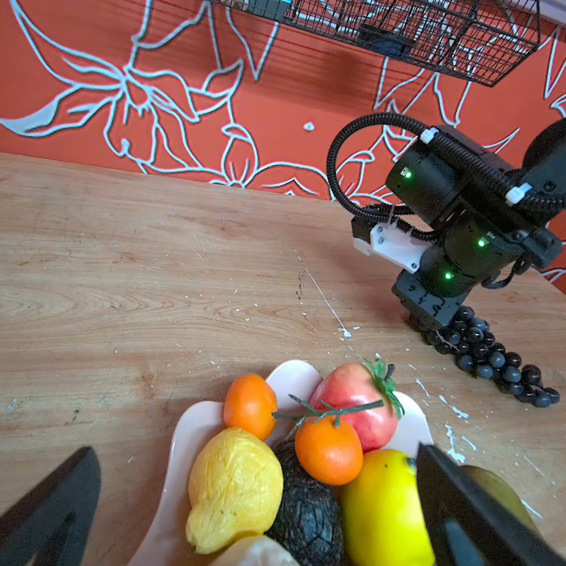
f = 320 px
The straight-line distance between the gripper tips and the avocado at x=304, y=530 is 13.6cm.
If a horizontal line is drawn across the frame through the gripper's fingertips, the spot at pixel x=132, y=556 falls below it.
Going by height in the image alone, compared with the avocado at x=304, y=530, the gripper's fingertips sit higher.
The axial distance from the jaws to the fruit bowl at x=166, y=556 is 3.3cm.
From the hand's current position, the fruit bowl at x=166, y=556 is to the left.
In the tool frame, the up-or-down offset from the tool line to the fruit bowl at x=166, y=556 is 11.7cm down.
